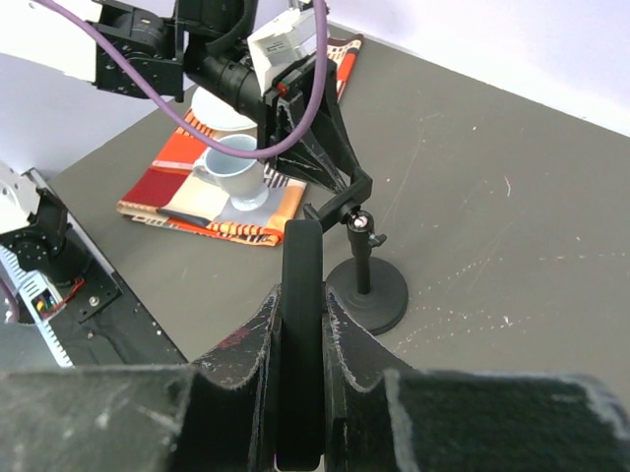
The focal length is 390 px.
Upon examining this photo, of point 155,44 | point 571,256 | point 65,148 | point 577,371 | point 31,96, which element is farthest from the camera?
point 65,148

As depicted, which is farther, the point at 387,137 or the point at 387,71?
the point at 387,71

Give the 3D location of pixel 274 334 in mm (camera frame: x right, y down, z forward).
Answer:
(-11, 26, 104)

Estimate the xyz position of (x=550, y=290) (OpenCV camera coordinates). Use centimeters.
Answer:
(30.0, 6.5, 48.6)

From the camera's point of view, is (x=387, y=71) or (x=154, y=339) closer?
(x=154, y=339)

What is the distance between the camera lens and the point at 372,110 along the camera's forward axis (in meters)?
0.72

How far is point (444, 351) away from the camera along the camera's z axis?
464mm

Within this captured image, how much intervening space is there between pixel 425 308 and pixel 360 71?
0.53 metres

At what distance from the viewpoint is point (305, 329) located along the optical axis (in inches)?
4.35

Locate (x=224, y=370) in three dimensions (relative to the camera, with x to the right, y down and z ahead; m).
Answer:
(-0.017, 0.025, 0.074)

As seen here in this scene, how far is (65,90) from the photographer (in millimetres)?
726

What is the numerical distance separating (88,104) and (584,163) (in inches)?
35.48

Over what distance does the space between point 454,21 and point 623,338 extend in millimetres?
601

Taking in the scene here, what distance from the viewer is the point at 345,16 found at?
2.972 ft

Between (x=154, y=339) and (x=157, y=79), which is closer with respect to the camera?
(x=157, y=79)

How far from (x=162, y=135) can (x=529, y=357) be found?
73.1 cm

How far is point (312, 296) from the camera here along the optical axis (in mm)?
113

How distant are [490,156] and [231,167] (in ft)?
1.36

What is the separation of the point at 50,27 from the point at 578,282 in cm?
62.3

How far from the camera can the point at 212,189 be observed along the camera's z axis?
0.66 meters

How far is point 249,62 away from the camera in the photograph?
36.4 cm

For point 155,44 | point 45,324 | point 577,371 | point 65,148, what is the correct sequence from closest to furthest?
point 155,44
point 577,371
point 45,324
point 65,148

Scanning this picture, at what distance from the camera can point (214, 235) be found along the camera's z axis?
602 mm
